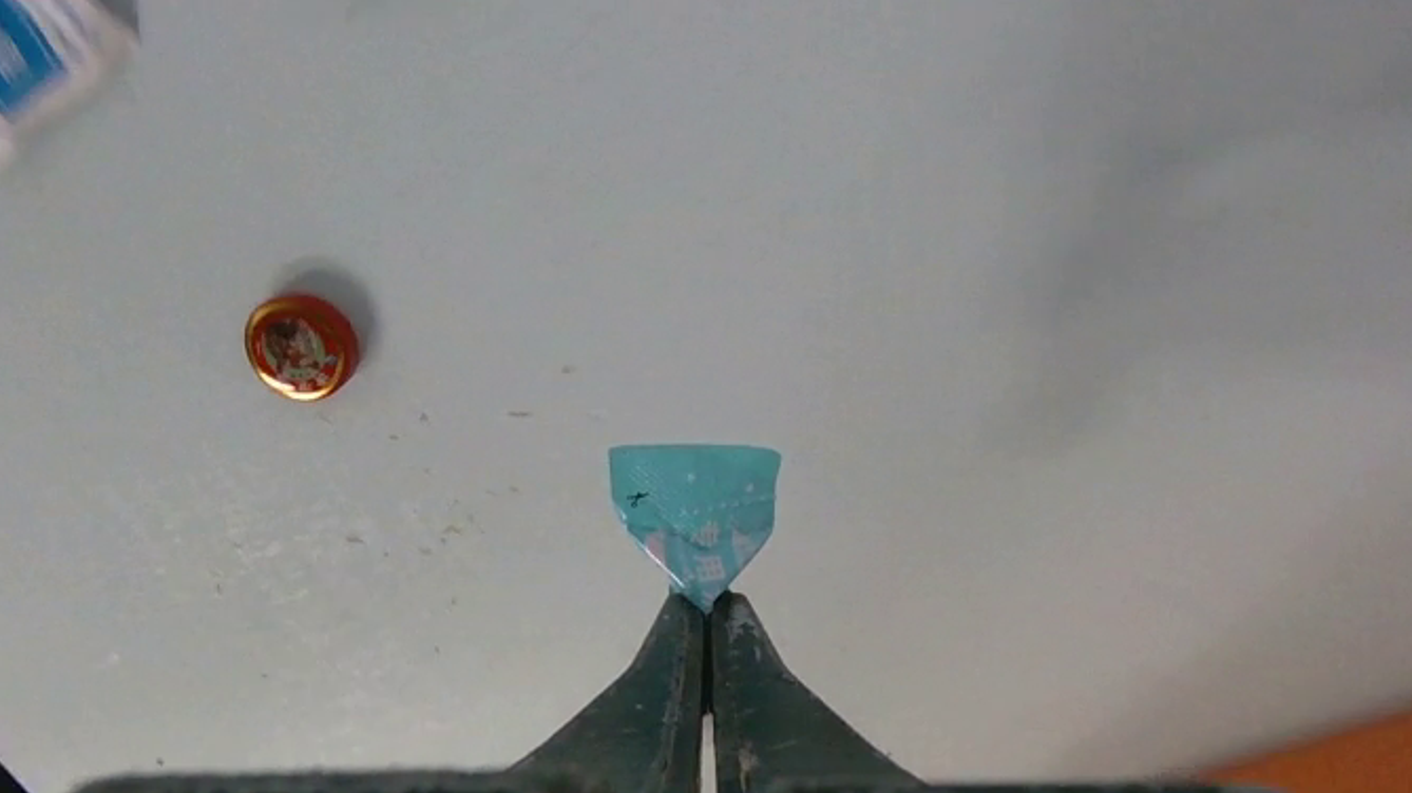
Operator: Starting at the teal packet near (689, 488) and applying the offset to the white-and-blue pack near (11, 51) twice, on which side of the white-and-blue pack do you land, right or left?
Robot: Left.
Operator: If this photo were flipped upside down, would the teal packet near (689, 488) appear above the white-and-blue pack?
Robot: Yes.
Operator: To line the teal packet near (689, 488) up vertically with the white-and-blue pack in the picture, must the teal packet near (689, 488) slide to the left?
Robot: Yes.
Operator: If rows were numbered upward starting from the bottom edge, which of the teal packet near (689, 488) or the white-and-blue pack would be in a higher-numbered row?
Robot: The white-and-blue pack.
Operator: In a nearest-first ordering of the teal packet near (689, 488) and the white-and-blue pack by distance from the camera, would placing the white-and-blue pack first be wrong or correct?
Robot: Wrong.
